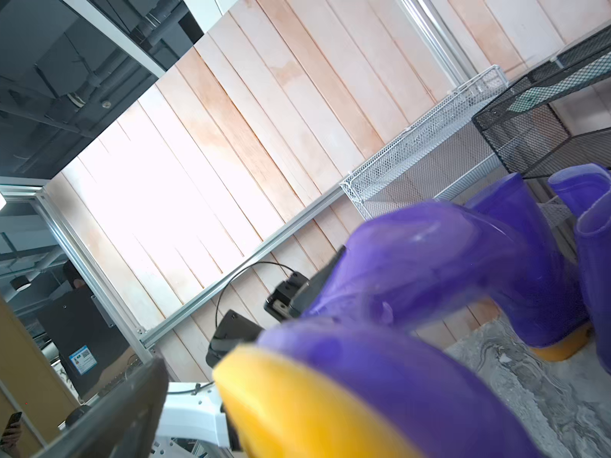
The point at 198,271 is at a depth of 0.669 m.
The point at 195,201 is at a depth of 0.660 m.
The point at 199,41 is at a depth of 0.641 m.
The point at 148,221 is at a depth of 0.662 m.
